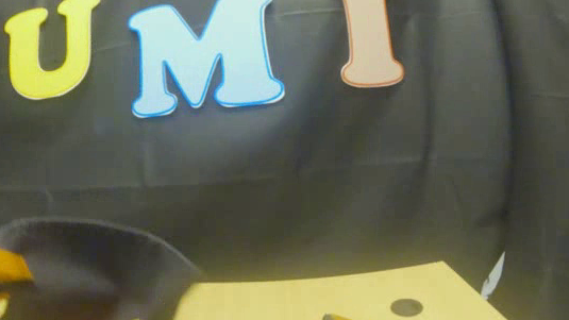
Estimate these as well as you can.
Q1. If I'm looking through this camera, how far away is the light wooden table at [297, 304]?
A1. The light wooden table at [297, 304] sits about 53.6 cm away.

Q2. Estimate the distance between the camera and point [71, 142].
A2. Somewhere near 70.1 cm.

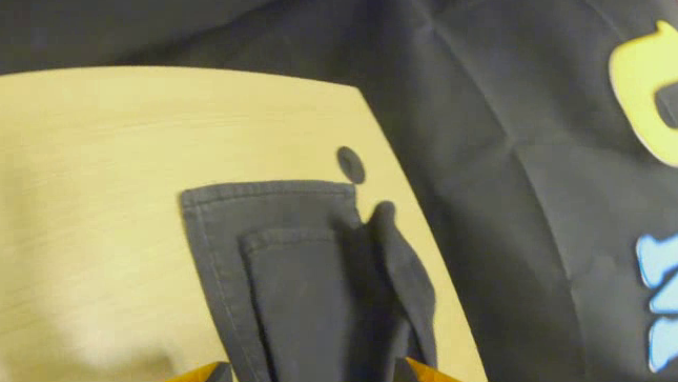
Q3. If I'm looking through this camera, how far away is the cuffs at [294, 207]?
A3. The cuffs at [294, 207] sit about 34.4 cm away.

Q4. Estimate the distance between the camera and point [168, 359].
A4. Somewhere near 18.5 cm.

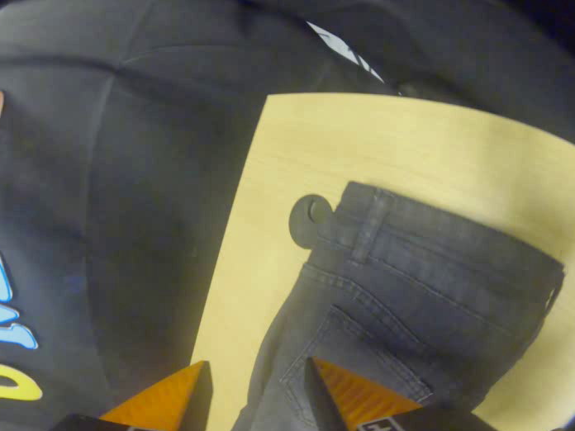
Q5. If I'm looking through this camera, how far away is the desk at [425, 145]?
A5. The desk at [425, 145] sits about 19.4 cm away.

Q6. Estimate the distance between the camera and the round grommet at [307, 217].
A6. Somewhere near 28.7 cm.

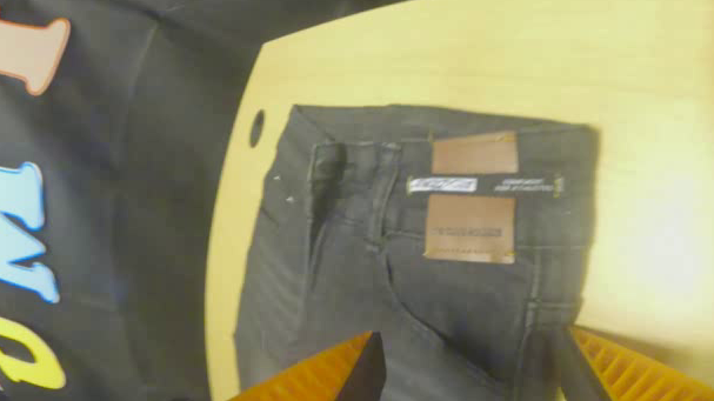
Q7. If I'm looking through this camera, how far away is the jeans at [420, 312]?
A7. The jeans at [420, 312] sit about 16.9 cm away.

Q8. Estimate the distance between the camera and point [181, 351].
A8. Somewhere near 78.5 cm.

